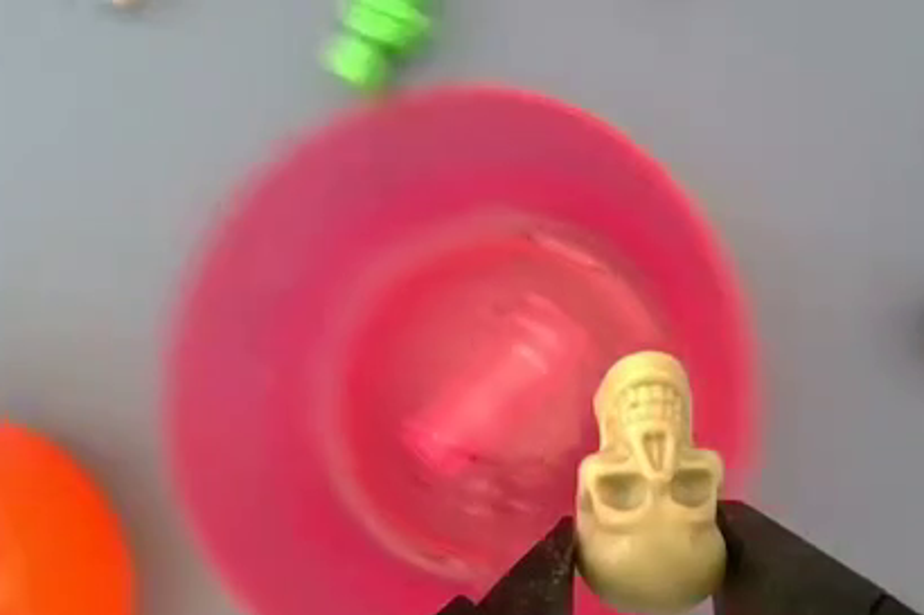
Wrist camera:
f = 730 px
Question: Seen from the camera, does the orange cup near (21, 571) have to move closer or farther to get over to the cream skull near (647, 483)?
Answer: closer

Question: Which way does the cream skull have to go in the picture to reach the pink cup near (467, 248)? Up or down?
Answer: up

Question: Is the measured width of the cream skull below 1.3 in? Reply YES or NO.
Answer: YES

